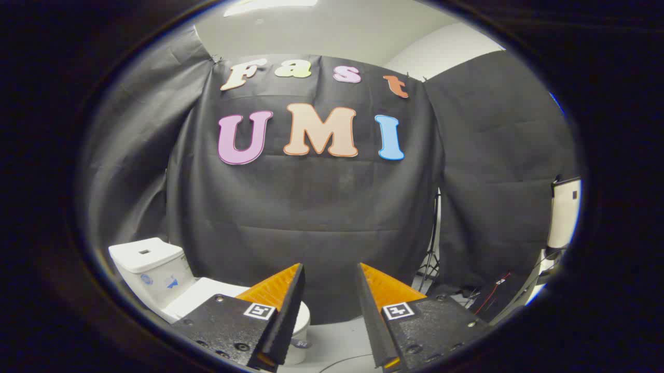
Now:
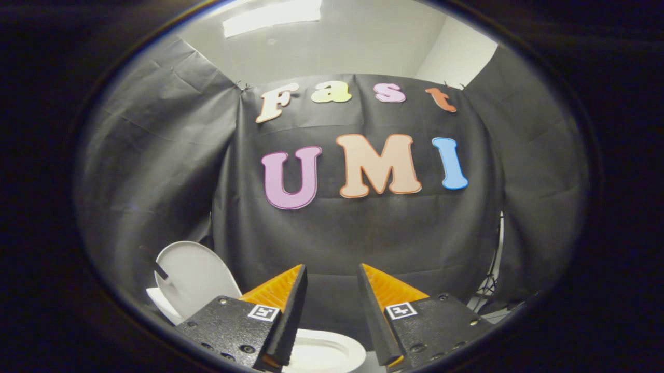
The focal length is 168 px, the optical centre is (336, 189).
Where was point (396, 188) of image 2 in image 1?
[334, 151]
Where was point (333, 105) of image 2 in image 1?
[292, 80]
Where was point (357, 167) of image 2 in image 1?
[301, 129]
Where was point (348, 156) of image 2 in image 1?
[295, 120]
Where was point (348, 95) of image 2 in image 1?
[308, 72]
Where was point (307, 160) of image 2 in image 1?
[259, 122]
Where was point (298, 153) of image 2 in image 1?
[251, 116]
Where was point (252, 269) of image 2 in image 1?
[199, 222]
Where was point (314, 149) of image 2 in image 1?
[266, 113]
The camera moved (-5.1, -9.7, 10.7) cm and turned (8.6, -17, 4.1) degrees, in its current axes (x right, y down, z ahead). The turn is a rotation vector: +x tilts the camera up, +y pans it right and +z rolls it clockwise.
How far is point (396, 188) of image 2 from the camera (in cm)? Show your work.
Match in image 1: (334, 151)
Lens distortion: too large to triangulate
Estimated depth ≈ 71.2 cm
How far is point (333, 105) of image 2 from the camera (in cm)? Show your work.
Match in image 1: (292, 80)
Lens distortion: too large to triangulate
Estimated depth ≈ 93.8 cm
